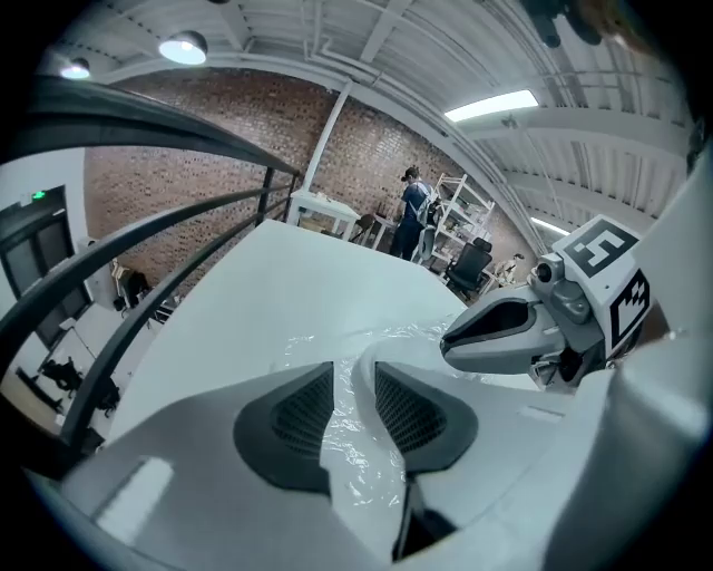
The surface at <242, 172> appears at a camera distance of 197 centimeters.
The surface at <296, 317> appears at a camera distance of 20 centimeters.
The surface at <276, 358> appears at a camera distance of 14 centimeters.
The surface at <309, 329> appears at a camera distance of 19 centimeters.
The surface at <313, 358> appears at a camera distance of 16 centimeters.
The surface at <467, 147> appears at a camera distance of 203 centimeters.
